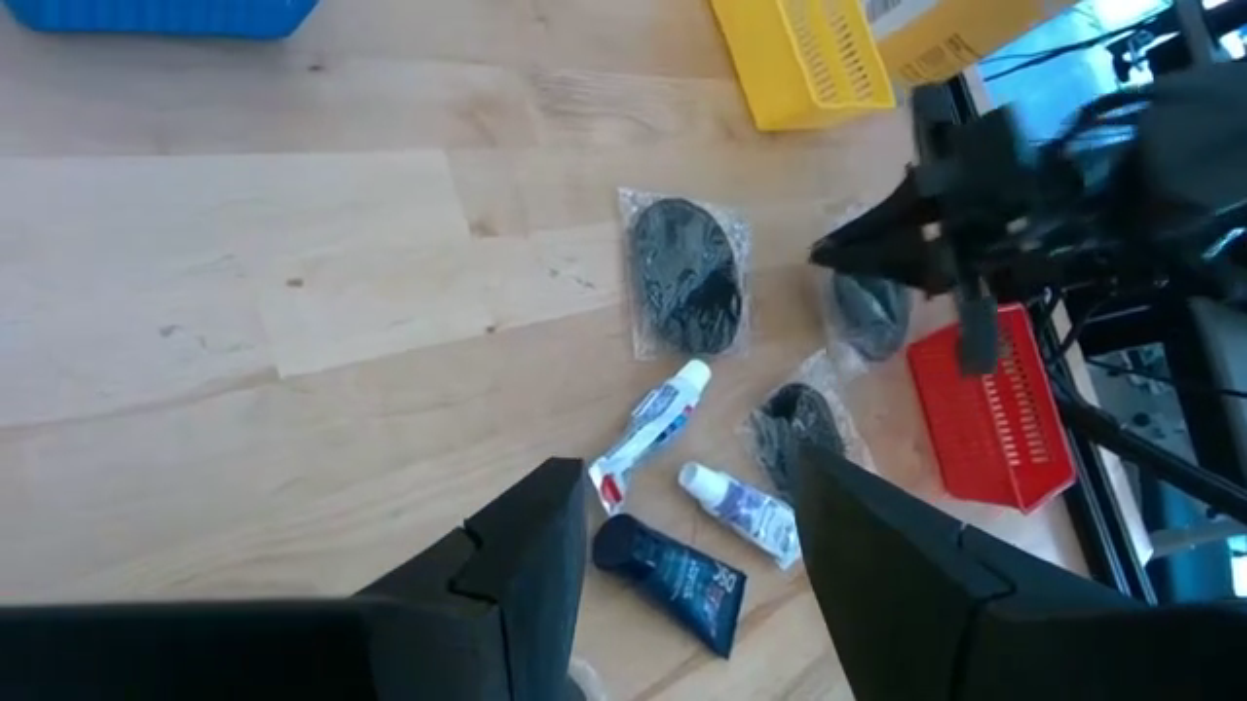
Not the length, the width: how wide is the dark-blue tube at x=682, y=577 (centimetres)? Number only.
3.3

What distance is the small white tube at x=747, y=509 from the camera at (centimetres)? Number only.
34.2

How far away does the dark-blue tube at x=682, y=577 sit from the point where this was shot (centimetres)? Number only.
30.4

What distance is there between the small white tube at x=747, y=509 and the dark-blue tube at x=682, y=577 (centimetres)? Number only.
5.9

